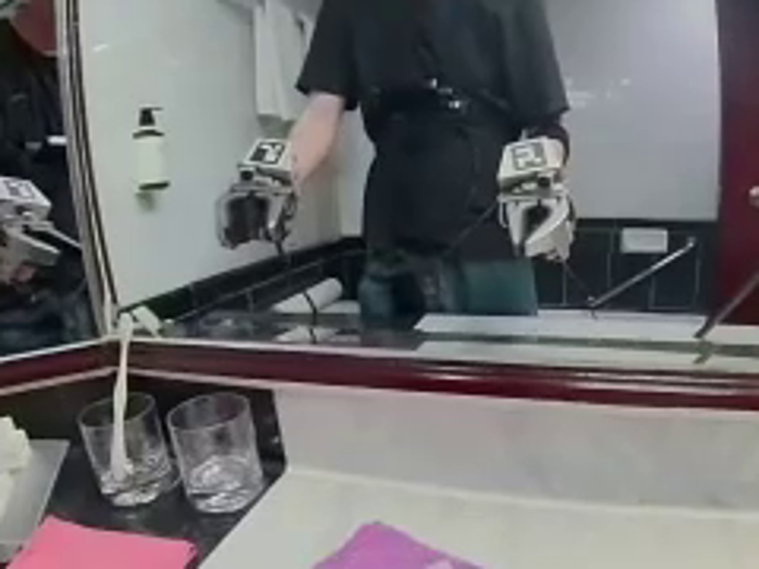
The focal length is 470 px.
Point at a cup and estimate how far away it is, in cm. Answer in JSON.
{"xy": [213, 431], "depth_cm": 39.3}
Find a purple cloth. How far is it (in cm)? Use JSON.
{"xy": [374, 557], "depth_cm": 34.0}
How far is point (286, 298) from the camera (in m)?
1.530
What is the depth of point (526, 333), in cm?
88.9
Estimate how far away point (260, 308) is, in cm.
137.8
